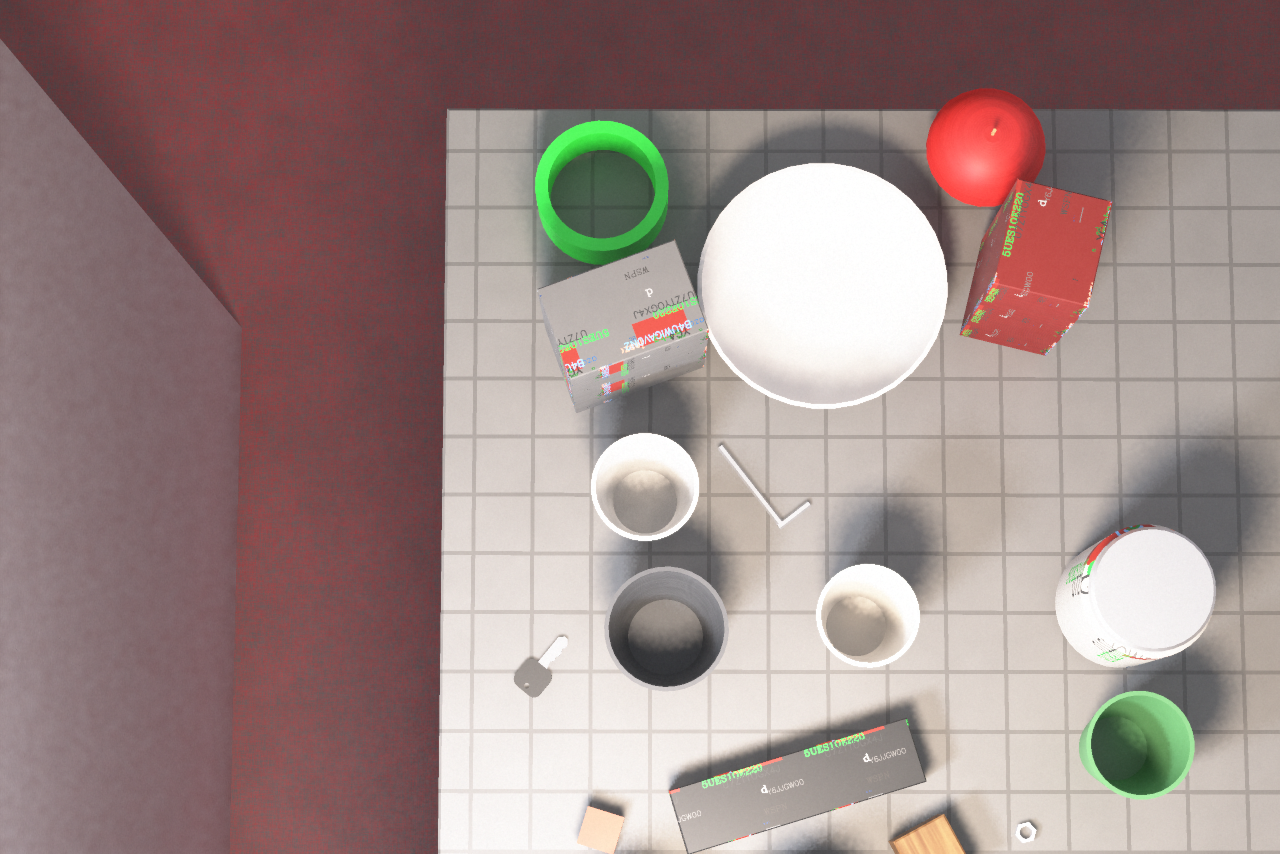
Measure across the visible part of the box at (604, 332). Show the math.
Real size ≈ 10.0 cm
Endpoints: (554, 351), (697, 300)
Size in pixels = √((697 − 554)² + (351 − 300)²) = 152 px
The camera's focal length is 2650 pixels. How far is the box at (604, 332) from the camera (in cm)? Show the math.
Distance from the camera = focal length × real size ÷ size in pixels = 2650 × 10.0 ÷ 152 = 174.3 cm
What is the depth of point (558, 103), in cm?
288.7
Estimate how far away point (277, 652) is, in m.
2.802
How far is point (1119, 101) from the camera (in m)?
2.886
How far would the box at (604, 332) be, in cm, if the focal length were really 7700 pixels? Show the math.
Distance from the camera = focal length × real size ÷ size in pixels = 7700 × 10.0 ÷ 152 = 506.6 cm
